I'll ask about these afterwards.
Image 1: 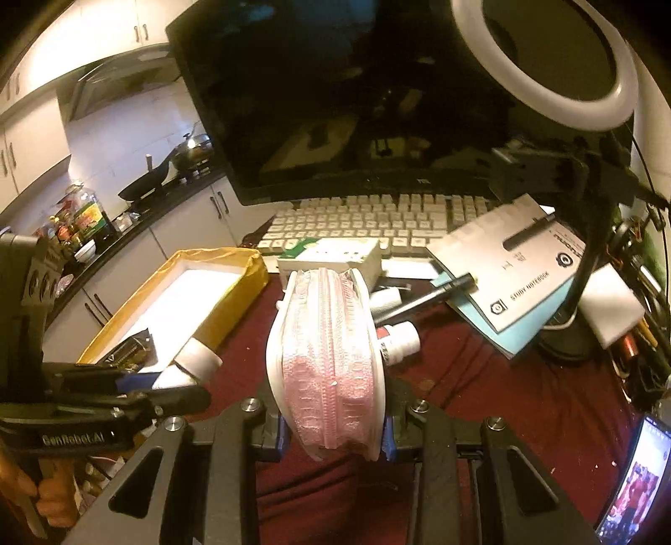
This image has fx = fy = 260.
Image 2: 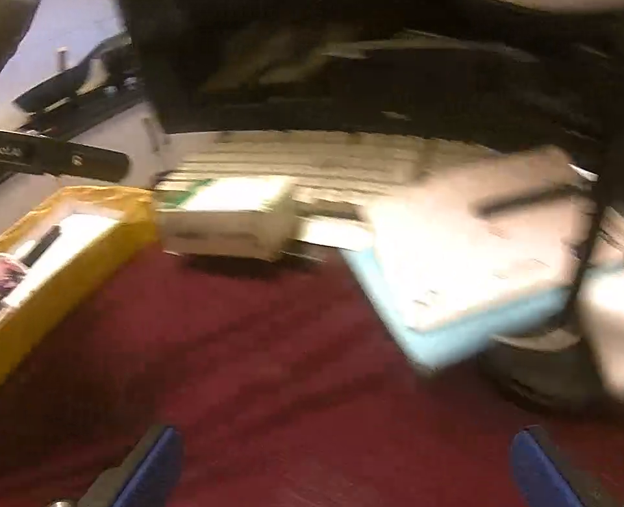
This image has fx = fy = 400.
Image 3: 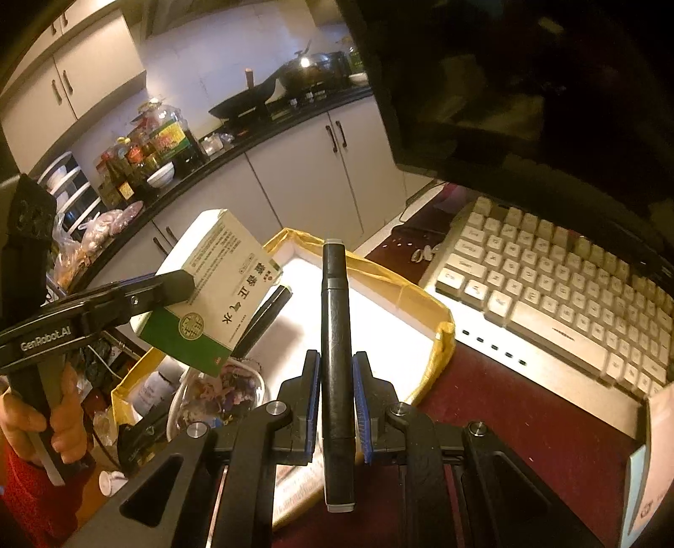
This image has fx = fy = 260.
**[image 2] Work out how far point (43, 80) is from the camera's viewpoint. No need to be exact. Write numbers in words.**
One thousand one hundred ninety-nine millimetres

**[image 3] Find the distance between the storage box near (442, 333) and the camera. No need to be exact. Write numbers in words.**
One hundred sixty-six millimetres

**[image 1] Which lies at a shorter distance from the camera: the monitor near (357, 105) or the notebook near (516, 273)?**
The notebook

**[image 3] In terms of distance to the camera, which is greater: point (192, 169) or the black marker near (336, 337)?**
Point (192, 169)

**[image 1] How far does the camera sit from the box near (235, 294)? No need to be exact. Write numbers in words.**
Two hundred ninety-three millimetres

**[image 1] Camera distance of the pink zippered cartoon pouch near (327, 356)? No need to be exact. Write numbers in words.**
Seventy-nine millimetres

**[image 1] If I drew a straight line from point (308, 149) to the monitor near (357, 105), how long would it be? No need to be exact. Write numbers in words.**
One hundred six millimetres

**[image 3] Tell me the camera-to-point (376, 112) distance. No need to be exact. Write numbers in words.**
Nine hundred ninety-seven millimetres

